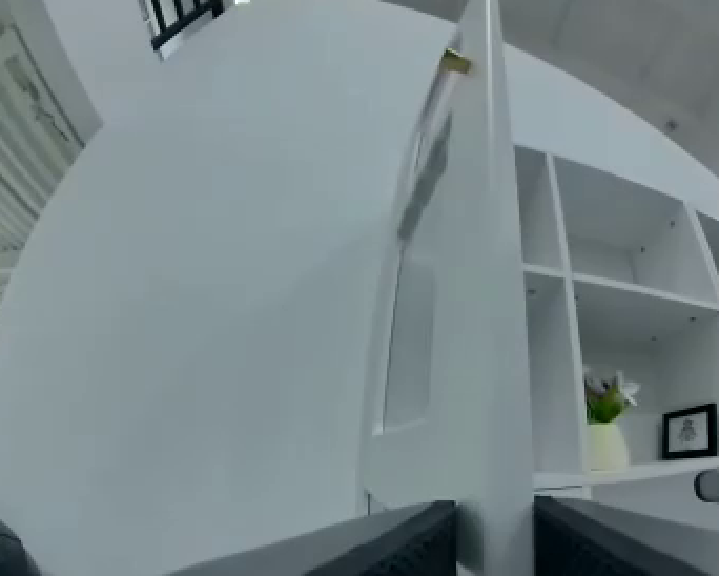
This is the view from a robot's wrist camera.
(1) camera to point (682, 314) distance pls
Solution: 41.7 cm
(2) Which is closer to where the photo was taken from, point (661, 432) or point (713, 131)?
Solution: point (661, 432)
(3) Between point (591, 455) and point (516, 526), what's closest to the camera?
Solution: point (516, 526)
(4) Depth of point (656, 104) from the viewer?
Solution: 291.4 cm
(5) At what distance from the camera does point (678, 120) appear?
Solution: 286.0 cm
(6) Please determine how far apart point (713, 131) and point (661, 432) are.
Solution: 547.6 cm
(7) How far apart, point to point, are point (682, 314) and point (678, 120)?
Solution: 515.1 cm
